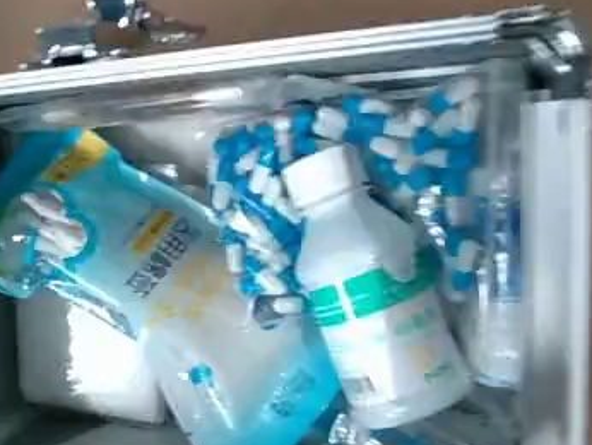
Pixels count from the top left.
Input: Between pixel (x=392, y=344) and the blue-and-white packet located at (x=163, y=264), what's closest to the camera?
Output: pixel (x=392, y=344)
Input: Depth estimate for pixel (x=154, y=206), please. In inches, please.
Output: 10.9 in
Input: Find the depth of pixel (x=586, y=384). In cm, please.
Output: 14.7 cm
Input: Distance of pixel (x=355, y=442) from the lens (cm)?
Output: 25.7 cm
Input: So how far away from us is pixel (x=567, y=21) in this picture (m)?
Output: 0.136 m
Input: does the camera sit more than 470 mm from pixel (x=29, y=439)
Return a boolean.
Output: false
